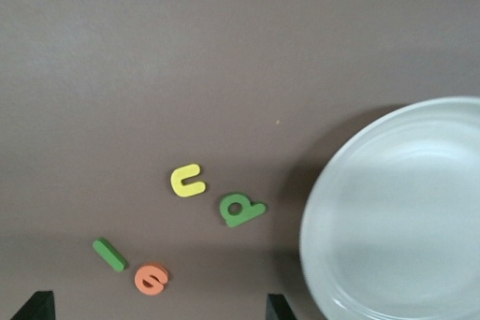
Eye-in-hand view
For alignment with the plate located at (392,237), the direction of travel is right.
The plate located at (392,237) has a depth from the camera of 277 millimeters.
